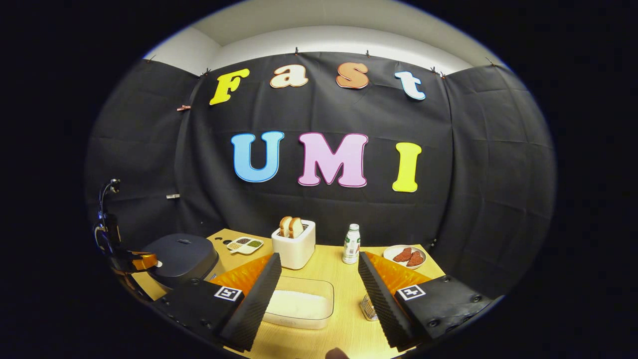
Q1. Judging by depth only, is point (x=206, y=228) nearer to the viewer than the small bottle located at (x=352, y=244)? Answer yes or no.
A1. no

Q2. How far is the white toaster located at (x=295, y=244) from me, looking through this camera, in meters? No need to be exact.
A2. 0.52 m

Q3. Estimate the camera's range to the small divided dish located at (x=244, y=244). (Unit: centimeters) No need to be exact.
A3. 66 cm

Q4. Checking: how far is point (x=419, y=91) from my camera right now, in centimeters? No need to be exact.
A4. 77 cm

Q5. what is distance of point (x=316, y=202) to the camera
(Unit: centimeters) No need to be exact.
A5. 85 cm

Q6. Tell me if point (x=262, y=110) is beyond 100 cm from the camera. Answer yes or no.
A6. no

